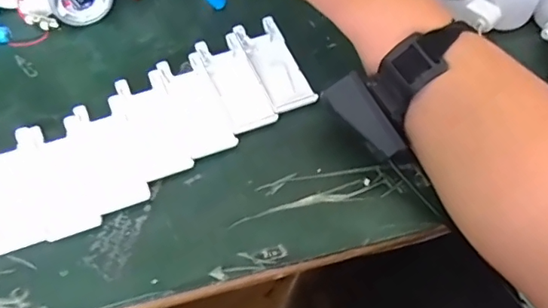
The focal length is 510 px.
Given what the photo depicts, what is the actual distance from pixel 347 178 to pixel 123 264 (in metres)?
0.18

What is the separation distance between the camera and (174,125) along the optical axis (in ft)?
1.37

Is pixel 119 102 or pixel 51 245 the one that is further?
pixel 119 102

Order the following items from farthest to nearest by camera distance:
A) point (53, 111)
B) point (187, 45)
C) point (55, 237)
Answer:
point (187, 45) > point (53, 111) > point (55, 237)

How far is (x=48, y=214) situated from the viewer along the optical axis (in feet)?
1.21

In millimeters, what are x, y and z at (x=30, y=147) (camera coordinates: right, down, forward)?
(-195, -5, 401)

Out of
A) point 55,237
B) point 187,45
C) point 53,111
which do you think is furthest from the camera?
point 187,45

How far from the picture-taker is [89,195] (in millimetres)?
381

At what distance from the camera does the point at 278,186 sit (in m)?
0.40

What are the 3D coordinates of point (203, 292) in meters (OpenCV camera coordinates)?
(-0.050, 0.097, 0.350)

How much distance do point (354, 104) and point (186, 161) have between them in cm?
13.8

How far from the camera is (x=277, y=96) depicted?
0.44 meters

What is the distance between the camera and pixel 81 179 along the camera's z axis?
0.39m

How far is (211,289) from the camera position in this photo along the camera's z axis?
0.35 meters

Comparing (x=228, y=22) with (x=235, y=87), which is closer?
(x=235, y=87)

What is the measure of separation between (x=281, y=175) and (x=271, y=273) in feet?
0.26

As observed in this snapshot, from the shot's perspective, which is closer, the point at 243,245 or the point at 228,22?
the point at 243,245

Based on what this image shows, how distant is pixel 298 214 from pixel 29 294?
0.652 ft

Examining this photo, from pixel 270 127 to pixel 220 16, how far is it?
145 millimetres

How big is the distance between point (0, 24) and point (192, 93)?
20.9cm

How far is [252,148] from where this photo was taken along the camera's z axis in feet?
1.35

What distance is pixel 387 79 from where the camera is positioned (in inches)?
14.56

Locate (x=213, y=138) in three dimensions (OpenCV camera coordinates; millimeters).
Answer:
(-49, -12, 412)
